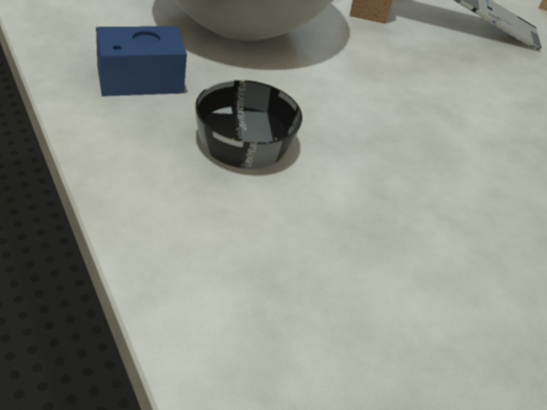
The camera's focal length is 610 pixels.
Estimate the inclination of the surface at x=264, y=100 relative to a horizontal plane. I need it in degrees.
77
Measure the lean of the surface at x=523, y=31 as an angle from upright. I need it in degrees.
72
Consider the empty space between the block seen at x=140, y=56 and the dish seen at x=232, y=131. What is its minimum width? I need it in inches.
1.2
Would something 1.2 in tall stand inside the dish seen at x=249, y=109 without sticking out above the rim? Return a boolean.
false
